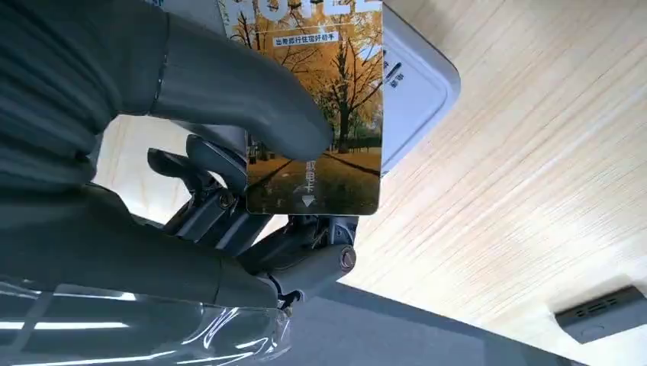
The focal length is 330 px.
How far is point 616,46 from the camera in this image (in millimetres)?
136

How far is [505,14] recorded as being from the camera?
12.9cm

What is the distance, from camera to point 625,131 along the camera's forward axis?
0.164m

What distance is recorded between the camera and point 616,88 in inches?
5.85

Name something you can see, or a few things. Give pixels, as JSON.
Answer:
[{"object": "table", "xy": [534, 152]}, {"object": "white sensor", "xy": [416, 91]}, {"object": "card", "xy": [328, 114]}]

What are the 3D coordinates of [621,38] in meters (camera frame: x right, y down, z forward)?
(0.122, -0.060, 0.134)

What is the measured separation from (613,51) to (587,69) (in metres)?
0.010

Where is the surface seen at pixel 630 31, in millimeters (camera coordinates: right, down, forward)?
(124, -62, 133)

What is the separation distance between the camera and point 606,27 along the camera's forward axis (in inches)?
5.17

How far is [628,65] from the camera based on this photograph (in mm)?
142

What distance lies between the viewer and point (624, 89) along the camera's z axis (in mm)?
149

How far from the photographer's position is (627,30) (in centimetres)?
13.2
